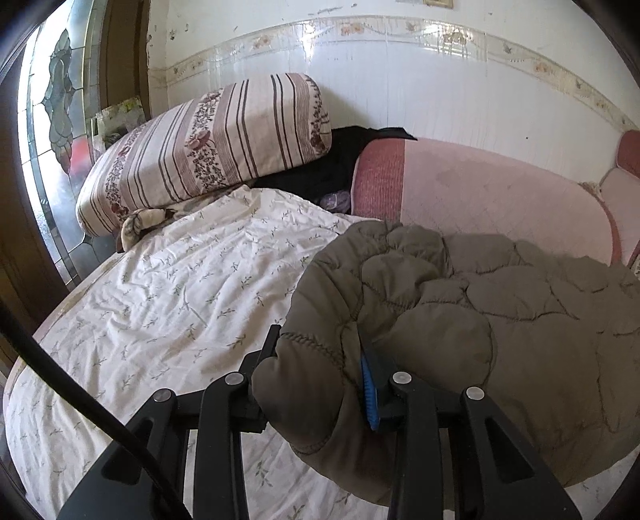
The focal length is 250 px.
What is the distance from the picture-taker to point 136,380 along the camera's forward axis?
0.21 meters

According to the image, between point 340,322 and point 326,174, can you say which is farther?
point 326,174

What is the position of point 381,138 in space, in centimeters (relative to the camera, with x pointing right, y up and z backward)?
(15.4, 31.9, -53.3)

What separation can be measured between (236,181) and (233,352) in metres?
0.39

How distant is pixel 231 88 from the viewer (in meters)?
0.50

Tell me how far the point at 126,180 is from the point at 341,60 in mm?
671

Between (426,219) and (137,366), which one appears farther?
(426,219)

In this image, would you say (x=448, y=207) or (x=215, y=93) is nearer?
(x=448, y=207)

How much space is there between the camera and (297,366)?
8.2 centimetres

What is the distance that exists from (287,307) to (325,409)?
259 mm

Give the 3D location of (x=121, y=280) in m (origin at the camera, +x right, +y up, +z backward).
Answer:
(-0.390, -0.025, -0.367)

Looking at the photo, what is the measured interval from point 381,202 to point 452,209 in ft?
0.46

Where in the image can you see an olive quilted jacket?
(460, 320)

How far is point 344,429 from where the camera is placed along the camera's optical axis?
77 mm

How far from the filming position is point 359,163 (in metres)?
0.51

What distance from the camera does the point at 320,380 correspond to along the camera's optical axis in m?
0.08

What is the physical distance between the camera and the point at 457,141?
1.850ft

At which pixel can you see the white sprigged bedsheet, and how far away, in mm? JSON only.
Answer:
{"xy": [180, 300], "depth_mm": 334}

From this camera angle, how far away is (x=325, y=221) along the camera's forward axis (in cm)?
47.1
